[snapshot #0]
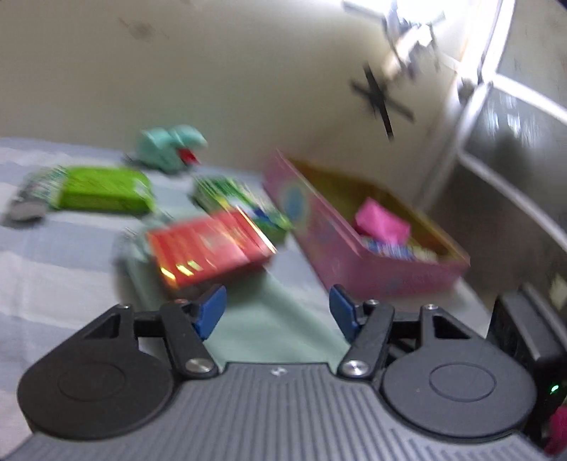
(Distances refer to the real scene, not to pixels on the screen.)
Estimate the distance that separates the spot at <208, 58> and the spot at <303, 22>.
7.2 inches
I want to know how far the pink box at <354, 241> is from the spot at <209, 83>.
13.3 inches
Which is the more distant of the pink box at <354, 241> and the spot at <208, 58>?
the spot at <208, 58>
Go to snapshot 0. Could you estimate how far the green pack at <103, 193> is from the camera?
9.3 inches
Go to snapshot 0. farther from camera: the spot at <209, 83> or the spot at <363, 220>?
the spot at <363, 220>
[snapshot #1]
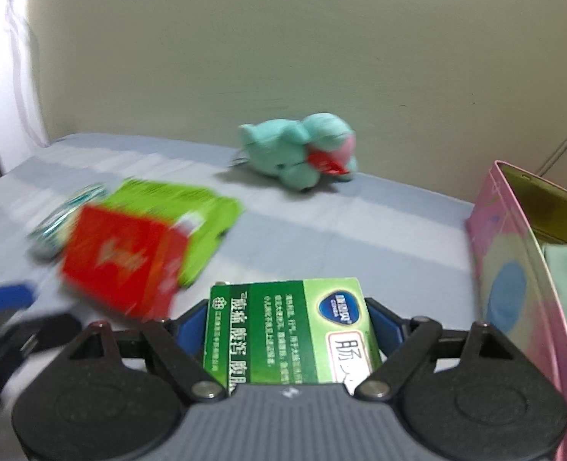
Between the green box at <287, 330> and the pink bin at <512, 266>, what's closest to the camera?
the green box
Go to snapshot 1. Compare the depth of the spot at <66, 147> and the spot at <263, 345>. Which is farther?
the spot at <66, 147>
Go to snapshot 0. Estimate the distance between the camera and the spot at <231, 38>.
13.5 inches
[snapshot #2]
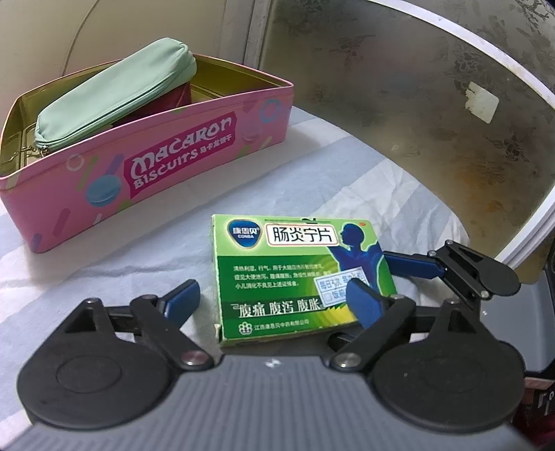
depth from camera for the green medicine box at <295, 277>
5.8 inches
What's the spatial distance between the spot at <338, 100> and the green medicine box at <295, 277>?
18.0 inches
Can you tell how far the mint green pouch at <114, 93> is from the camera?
9.1 inches
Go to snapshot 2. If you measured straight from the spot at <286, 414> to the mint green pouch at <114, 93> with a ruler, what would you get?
12.9 inches
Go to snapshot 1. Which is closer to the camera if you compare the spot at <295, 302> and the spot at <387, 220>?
the spot at <295, 302>
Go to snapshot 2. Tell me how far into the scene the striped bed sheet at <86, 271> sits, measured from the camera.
5.7 inches
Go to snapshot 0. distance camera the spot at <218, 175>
17.9 inches
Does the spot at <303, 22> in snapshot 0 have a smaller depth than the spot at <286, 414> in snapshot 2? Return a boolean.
false
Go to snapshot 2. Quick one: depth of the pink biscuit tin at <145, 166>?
6.9 inches
